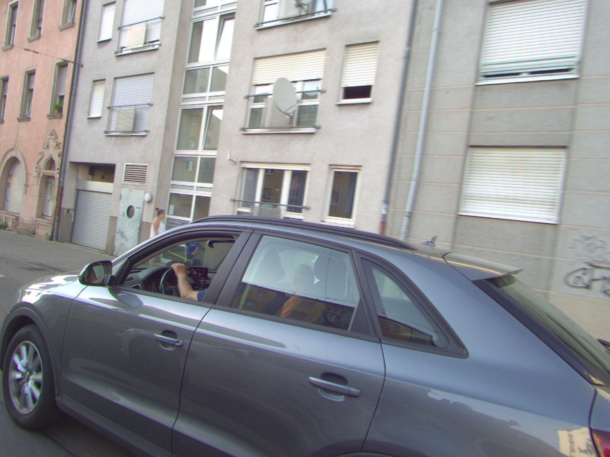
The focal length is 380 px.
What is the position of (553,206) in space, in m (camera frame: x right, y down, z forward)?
(4.40, -0.37, 6.83)

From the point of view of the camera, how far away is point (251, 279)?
3.31 m

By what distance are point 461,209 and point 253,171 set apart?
532 centimetres

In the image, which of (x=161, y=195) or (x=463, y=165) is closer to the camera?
(x=463, y=165)

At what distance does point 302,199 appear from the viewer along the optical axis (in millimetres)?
9650

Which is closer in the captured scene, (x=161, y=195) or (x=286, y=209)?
(x=286, y=209)

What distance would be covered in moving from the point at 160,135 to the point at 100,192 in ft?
13.0

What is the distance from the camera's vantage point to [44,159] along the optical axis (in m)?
15.3

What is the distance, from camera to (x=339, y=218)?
29.4 feet

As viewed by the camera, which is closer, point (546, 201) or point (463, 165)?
point (546, 201)

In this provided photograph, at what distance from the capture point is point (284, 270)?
6.98ft

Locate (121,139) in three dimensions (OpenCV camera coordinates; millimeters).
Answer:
(-6292, -2923, 12776)

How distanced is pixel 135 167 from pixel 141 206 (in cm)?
135

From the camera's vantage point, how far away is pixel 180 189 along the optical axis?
1189cm

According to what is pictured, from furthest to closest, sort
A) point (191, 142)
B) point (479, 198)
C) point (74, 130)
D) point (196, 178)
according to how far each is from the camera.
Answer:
point (74, 130)
point (191, 142)
point (196, 178)
point (479, 198)

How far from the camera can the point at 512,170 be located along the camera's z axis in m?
7.15

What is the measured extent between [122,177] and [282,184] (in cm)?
621

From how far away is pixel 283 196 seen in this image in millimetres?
9492

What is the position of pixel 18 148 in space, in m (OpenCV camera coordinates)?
(-13.03, -3.50, 16.78)

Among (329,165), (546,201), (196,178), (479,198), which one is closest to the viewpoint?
(546,201)

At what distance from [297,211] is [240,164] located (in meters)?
2.08

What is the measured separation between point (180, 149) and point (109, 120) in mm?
3178

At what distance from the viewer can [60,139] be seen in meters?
14.7
